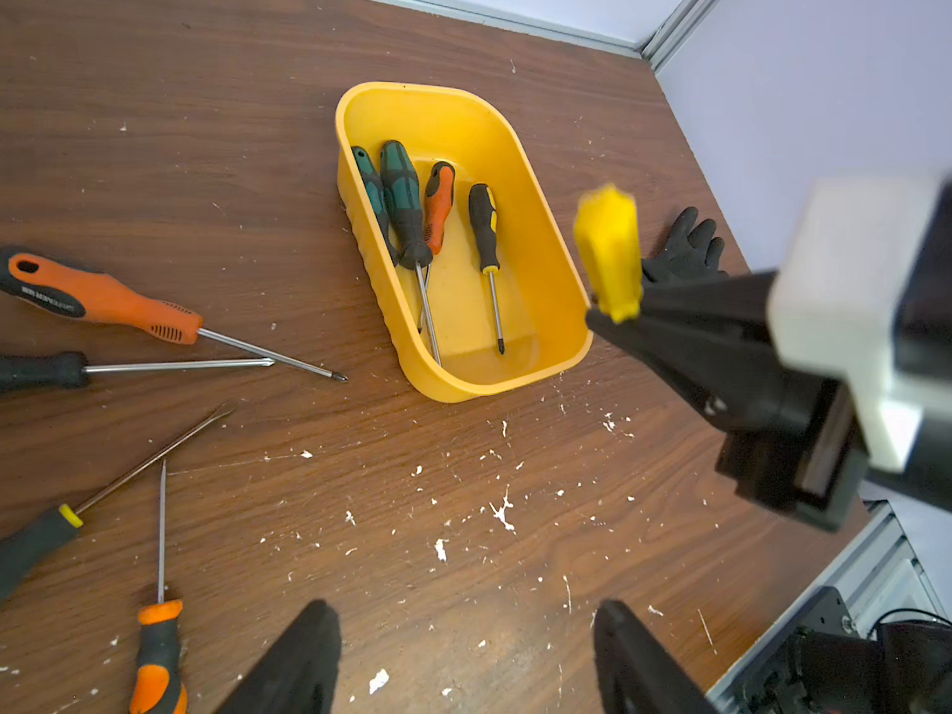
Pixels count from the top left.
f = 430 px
The along-axis distance from the fingertips to the big orange screwdriver @ <70, 290> works out to 169 millimeters.
Relative to where the gripper currently aims, the big orange screwdriver @ <70, 290> lies 220 millimeters left and 15 millimeters up.
